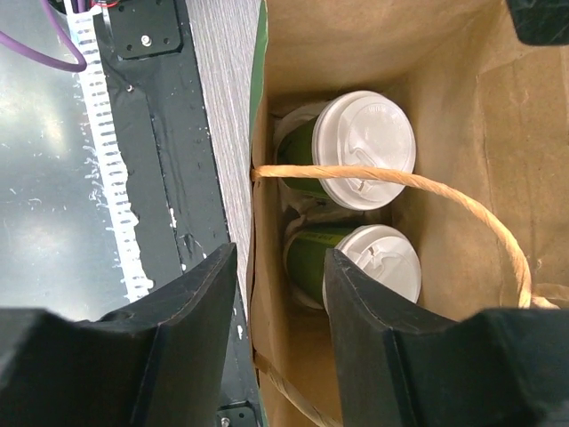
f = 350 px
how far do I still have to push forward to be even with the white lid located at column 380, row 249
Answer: It's 6.4 cm.
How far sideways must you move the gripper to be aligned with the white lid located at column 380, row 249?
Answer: That's 7.3 cm to the right.
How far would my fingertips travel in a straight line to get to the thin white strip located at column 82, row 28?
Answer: Around 37.7 cm, I'd say.
